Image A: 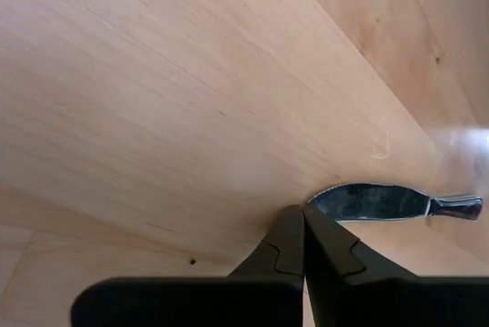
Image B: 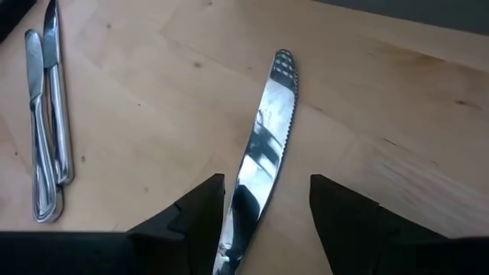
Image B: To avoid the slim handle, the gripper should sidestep right.
